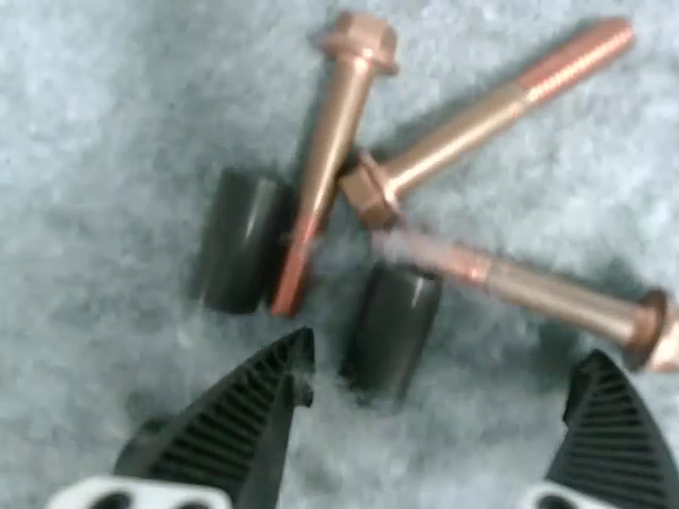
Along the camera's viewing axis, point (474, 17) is 0.12m out.
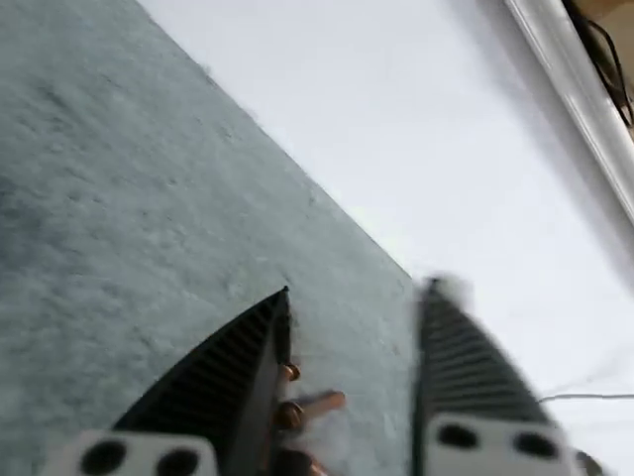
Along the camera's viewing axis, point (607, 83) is 0.44m out.
